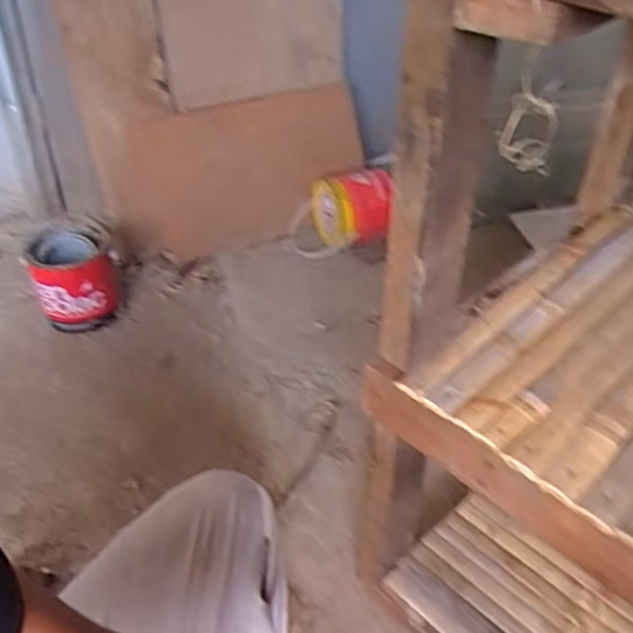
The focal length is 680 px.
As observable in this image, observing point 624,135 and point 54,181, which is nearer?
point 624,135

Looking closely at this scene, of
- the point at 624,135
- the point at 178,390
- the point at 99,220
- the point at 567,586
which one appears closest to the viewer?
the point at 624,135

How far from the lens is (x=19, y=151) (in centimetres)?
150.1

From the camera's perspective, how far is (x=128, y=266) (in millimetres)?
1491

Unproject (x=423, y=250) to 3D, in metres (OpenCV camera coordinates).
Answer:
(0.083, -0.051, 0.523)

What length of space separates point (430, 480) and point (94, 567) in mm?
523

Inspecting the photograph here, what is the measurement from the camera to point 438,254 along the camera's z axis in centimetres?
53.3

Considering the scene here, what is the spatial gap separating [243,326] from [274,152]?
1.311 feet

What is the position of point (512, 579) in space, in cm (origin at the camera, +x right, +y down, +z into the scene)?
(23.6, 31.6, 81.1)

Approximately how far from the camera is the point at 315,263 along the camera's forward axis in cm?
141.0

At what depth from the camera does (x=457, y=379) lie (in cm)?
58.4

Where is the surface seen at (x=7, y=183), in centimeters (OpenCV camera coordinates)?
(-71.0, -30.6, 155.5)

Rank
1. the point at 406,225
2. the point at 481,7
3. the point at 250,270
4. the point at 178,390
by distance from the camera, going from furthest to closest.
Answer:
the point at 250,270, the point at 178,390, the point at 406,225, the point at 481,7

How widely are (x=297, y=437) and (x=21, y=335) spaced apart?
2.017 feet

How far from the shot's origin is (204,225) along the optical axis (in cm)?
148.3

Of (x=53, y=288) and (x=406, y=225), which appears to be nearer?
(x=406, y=225)

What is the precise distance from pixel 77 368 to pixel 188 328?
211mm

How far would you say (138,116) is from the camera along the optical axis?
4.502ft

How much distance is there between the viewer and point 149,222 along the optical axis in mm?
1532

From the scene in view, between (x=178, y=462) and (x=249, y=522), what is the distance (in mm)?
451

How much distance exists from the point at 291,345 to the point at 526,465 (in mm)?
751

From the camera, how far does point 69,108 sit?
1.39m

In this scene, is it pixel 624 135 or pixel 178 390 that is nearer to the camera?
pixel 624 135
